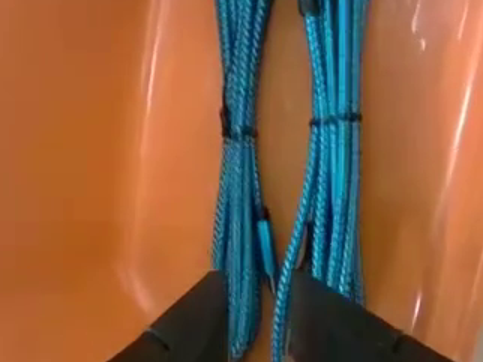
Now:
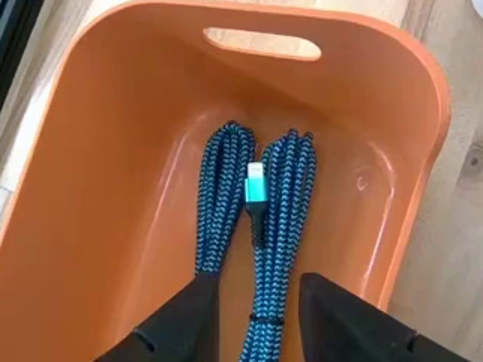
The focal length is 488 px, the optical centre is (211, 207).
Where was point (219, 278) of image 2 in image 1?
[258, 77]
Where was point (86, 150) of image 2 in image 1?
out of view
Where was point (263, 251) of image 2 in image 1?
[317, 17]
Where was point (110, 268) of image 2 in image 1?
[108, 97]
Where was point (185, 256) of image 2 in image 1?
[208, 56]
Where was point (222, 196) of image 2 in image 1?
out of view
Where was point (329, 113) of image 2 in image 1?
out of view
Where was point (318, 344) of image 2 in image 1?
on the gripper
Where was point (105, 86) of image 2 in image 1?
out of view
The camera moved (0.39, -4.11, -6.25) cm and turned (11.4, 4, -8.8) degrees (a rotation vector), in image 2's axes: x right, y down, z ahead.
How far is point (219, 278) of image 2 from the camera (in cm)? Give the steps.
Same point in image 1: (258, 77)
Lens distortion: small
With the camera's turn undone = (258, 77) rotated by (-11.4, -4, 8.8) degrees = (234, 183)
Disparity in y = 183 - 278 = -95 px
Pixels from centre = 183 - 207 = -24 px
Depth = (focal length * move down - pixels from centre * move ahead) / disparity = (488 * (-4.11) - (-24) * (-6.25)) / (-95) = (-2005.68 - 150) / (-95) = -2155.68 / (-95) = 22.7 cm
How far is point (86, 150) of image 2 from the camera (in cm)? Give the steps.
Same point in image 1: out of view, so can't triangulate
Depth by eye ≈ 21.3 cm
